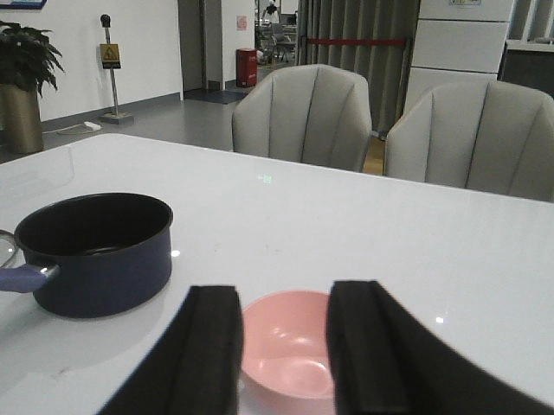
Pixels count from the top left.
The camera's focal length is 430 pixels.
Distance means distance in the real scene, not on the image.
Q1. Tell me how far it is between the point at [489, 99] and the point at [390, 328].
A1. Around 1.334 m.

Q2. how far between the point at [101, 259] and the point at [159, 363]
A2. I'd say 0.392 m.

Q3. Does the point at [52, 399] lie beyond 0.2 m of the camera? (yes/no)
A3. yes

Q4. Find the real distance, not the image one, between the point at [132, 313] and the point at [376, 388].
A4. About 0.456 m.

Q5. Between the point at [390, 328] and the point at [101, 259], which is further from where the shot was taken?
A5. Looks like the point at [101, 259].

